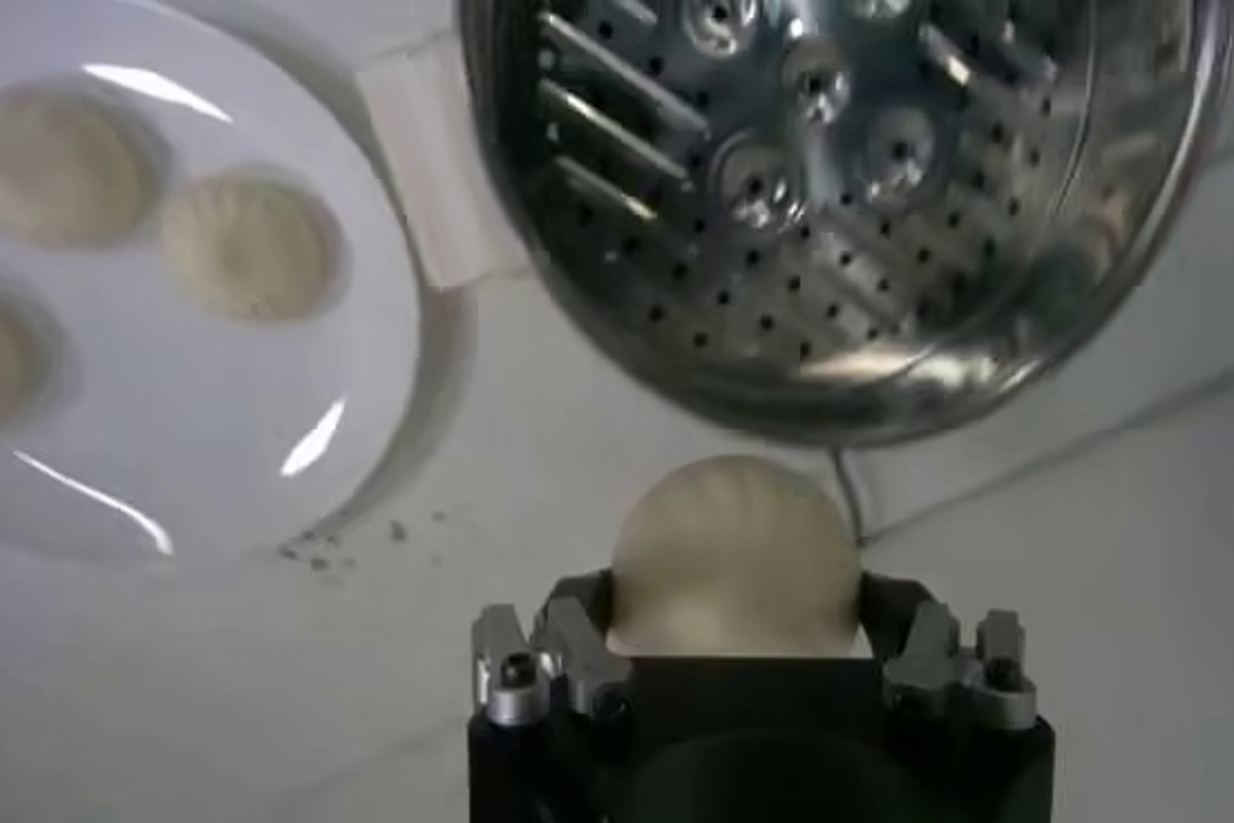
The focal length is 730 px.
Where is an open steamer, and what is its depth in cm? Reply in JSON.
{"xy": [875, 204], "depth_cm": 34.0}
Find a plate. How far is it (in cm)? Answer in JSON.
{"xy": [224, 450], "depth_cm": 45.1}
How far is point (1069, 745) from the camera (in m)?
0.69
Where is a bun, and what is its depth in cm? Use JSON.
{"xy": [732, 555], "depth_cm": 22.6}
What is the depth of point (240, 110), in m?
0.40
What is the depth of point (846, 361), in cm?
35.6
